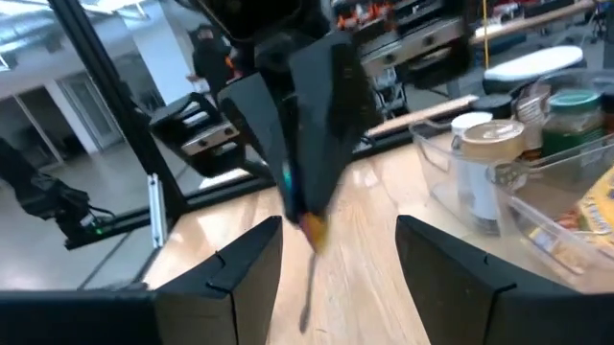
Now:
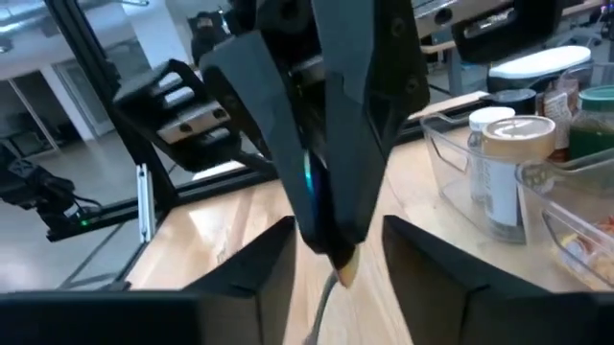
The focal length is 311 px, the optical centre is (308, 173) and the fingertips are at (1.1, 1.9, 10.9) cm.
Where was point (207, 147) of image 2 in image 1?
[219, 157]
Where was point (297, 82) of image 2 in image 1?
[289, 105]
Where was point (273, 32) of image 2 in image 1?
[269, 72]
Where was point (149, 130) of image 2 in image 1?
[175, 146]
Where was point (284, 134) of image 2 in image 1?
[276, 146]
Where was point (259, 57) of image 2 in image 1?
[259, 90]
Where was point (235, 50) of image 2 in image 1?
[243, 86]
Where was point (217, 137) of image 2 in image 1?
[226, 149]
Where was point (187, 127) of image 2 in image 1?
[204, 143]
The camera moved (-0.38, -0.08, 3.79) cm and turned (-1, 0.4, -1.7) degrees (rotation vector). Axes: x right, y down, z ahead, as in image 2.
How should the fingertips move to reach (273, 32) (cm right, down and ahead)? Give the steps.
Same point in image 1: (269, 72)
Lens distortion: small
Without the rotation = (269, 72) rotated by (1, -0.4, 1.7) degrees = (270, 65)
Shift in y = 65 - 32 = 33 px
Pixels from centre = 65 - 173 = -108 px
Depth = (focal length * move down - pixels from centre * move ahead) / shift = (311 * (-0.08) - (-108) * 3.79) / 33 = (-24.88 - (-409.32)) / 33 = 384.44 / 33 = 11.6 cm
Right of the camera = (x - centre x) * depth / focal length = (273 - 308) * 11.6 / 311 = -1.3 cm
Down from the camera = (y - centre y) * depth / focal length = (32 - 173) * 11.6 / 311 = -5.3 cm
From the fingertips = (right, down, depth) - fingertips = (-1.3, -5.3, 11.6) - (1.1, 1.9, 10.9) = (-2.4, -7.2, 0.7) cm
Would the fingertips close on that exact spot? no
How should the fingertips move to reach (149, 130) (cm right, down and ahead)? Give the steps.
Same point in image 1: (175, 146)
Lens distortion: small
Without the rotation = (175, 146) rotated by (1, -0.4, 1.7) degrees = (173, 136)
Shift in x = 173 - 149 = 24 px
Pixels from centre = 173 - 308 = -135 px
Depth = (focal length * move right - pixels from centre * move ahead) / shift = (311 * (-0.38) - (-135) * 3.79) / 24 = (-118.18 - (-511.65)) / 24 = 393.47 / 24 = 16.4 cm
Right of the camera = (x - centre x) * depth / focal length = (149 - 308) * 16.4 / 311 = -8.4 cm
Down from the camera = (y - centre y) * depth / focal length = (130 - 173) * 16.4 / 311 = -2.3 cm
From the fingertips = (right, down, depth) - fingertips = (-8.4, -2.3, 16.4) - (1.1, 1.9, 10.9) = (-9.5, -4.2, 5.5) cm
Would the fingertips close on that exact spot? no
